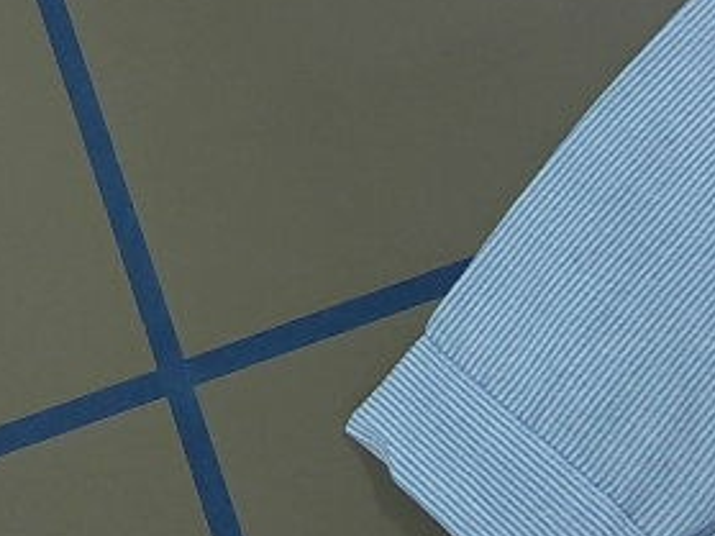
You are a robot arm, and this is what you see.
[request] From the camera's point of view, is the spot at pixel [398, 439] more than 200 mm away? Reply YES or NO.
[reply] YES.
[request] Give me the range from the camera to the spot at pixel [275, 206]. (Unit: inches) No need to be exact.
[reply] Maybe 17 in.
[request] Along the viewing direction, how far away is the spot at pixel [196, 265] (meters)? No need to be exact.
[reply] That's 0.42 m.
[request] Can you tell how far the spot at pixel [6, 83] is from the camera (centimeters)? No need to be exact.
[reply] The camera is 43 cm from the spot at pixel [6, 83].
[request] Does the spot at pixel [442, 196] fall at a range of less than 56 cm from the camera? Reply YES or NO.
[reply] YES.
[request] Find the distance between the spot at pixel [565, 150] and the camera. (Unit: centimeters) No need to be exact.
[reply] Roughly 43 cm.
